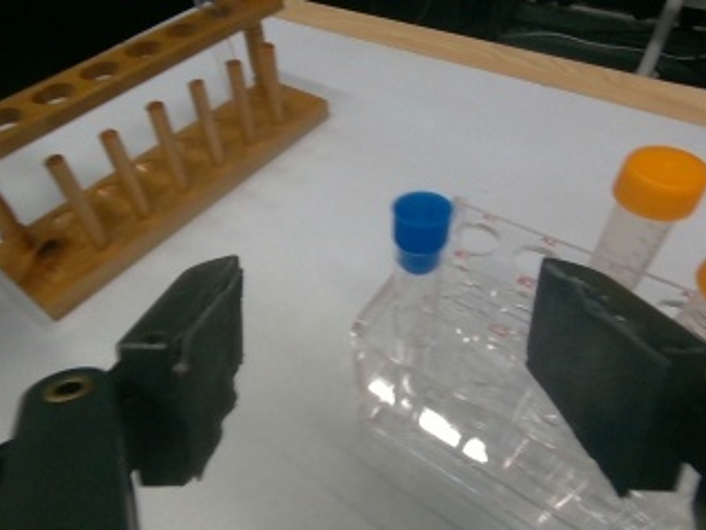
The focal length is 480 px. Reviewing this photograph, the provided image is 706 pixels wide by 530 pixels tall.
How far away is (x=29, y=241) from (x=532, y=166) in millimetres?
316

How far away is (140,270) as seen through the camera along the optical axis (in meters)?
0.28

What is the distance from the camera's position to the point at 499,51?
481mm

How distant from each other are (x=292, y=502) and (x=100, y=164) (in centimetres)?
28.6

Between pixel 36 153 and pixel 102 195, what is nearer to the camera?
pixel 102 195

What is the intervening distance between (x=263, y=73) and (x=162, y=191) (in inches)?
4.06

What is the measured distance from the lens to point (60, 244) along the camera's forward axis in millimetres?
272

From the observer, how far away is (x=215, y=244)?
0.29 meters

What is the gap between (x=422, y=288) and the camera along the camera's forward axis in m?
0.15

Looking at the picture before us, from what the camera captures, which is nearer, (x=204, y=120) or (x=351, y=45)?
(x=204, y=120)

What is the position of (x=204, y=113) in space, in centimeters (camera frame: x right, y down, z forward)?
(-9.0, -9.1, 28.6)

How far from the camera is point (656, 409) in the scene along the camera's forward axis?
67mm

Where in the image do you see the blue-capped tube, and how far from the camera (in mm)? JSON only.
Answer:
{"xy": [420, 250], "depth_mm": 131}

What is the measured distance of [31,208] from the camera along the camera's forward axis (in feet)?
1.06

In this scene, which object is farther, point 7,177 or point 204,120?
point 7,177

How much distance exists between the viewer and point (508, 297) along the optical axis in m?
0.17

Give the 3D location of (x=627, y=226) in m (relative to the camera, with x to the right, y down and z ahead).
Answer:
(0.079, -0.011, 0.140)

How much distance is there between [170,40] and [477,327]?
0.25m
